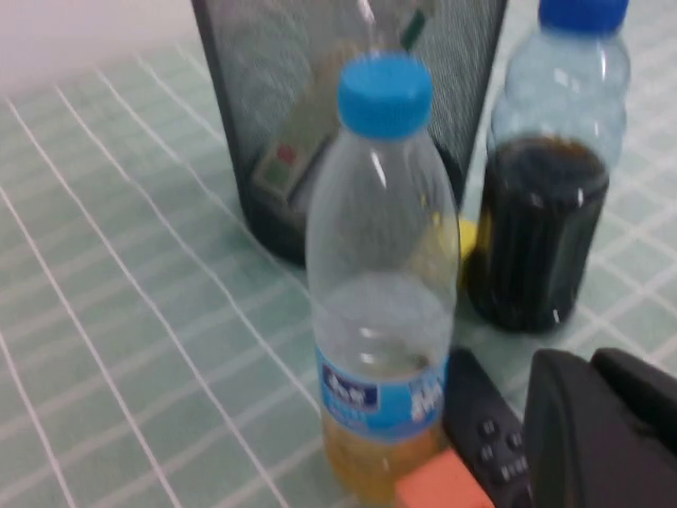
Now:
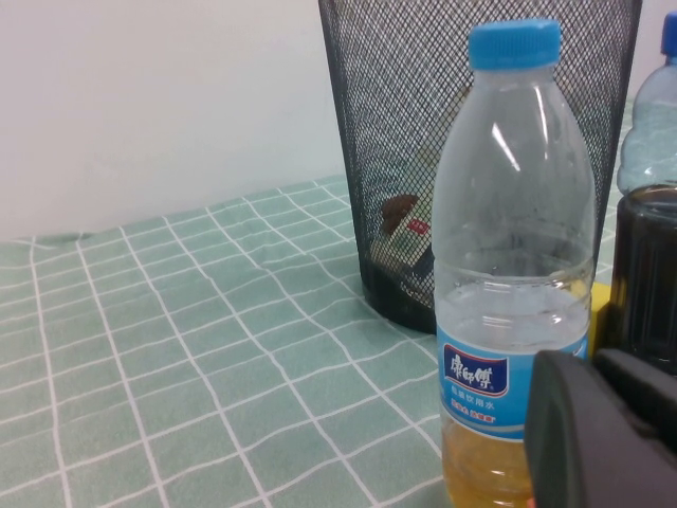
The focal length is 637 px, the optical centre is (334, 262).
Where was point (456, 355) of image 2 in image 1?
[332, 374]
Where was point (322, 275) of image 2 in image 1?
[198, 192]
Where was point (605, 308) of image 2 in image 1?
[473, 247]
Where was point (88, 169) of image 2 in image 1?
out of view
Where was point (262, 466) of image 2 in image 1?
[154, 435]
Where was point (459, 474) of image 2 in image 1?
[338, 450]
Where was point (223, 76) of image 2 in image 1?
out of view
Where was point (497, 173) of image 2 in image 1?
[367, 235]
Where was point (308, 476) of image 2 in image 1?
[199, 444]
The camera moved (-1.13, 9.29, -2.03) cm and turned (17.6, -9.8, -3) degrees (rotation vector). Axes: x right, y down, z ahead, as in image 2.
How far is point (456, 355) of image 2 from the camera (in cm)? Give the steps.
In image 1: (332, 374)
Lens distortion: small
Without the rotation = (332, 374) rotated by (-17.6, 9.8, 3) degrees = (437, 601)
Parallax in y = 601 - 355 = 246 px
Pixels from centre = 601 - 262 = 339 px
Depth = (focal length * move down - pixels from centre * move ahead) / parallax = (637 * 9.29 - 339 * (-2.03)) / 246 = (5917.73 - (-688.17)) / 246 = 6605.9 / 246 = 26.9 cm
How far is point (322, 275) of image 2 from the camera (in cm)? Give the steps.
In image 1: (198, 192)
Lens distortion: small
Without the rotation = (198, 192) rotated by (-17.6, 9.8, 3) degrees = (307, 385)
Parallax in y = 385 - 275 = 110 px
Pixels from centre = 385 - 262 = 123 px
Depth = (focal length * move down - pixels from centre * move ahead) / parallax = (637 * 9.29 - 123 * (-2.03)) / 110 = (5917.73 - (-249.69)) / 110 = 6167.42 / 110 = 56.1 cm
